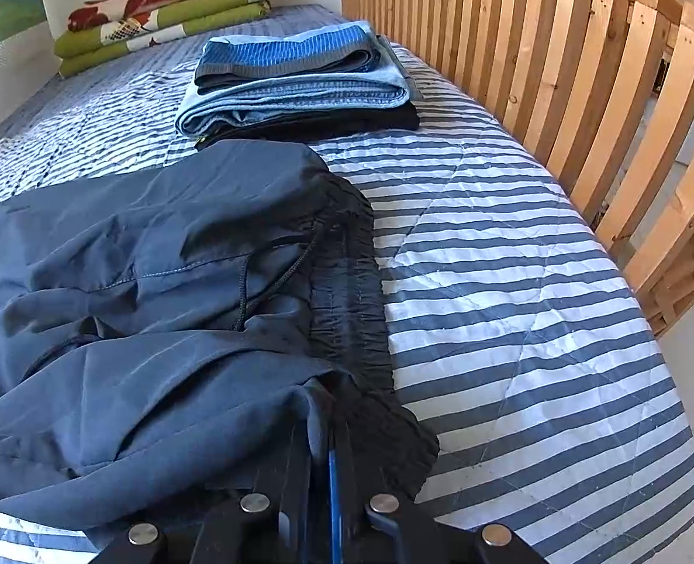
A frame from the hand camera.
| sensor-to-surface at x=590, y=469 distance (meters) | 0.15 |
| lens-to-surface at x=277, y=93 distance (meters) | 0.31 |
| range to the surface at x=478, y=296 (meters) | 0.23 |
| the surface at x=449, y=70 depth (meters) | 0.54 |
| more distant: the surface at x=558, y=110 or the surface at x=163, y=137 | surface at x=163, y=137 |
